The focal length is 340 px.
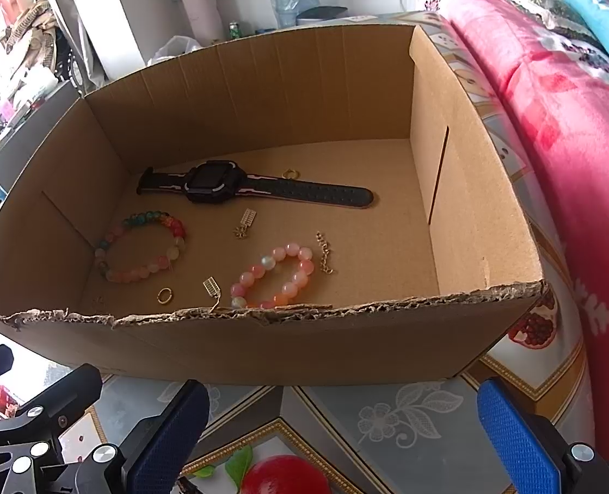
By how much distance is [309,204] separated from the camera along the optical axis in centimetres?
24.9

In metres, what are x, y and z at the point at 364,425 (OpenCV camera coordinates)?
(0.030, 0.093, 0.155)

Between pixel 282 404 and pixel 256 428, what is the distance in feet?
0.07

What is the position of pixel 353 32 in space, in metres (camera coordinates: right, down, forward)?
(0.029, -0.153, 0.200)

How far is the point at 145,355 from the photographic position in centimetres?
13.1

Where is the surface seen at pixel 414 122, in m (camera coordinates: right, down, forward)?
(0.084, -0.103, 0.245)

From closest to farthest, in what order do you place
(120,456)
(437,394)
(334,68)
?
(120,456) < (437,394) < (334,68)

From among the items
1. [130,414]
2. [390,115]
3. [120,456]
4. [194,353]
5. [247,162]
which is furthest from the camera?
[247,162]

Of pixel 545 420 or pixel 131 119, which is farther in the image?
pixel 131 119

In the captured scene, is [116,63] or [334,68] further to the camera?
[116,63]

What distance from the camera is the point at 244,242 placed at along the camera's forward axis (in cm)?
23.8

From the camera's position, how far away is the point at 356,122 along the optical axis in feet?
0.88

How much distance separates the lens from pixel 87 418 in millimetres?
179

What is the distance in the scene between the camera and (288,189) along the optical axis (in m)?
0.26

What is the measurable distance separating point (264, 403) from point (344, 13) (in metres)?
1.82

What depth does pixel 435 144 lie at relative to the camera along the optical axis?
0.18m

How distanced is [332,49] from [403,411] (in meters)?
0.24

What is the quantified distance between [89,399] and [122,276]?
14.1 centimetres

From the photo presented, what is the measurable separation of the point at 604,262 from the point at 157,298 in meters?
0.34

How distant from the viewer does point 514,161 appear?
0.24 meters

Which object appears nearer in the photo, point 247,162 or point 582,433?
point 582,433

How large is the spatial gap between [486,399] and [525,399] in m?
0.09

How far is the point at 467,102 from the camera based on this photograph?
0.12 metres
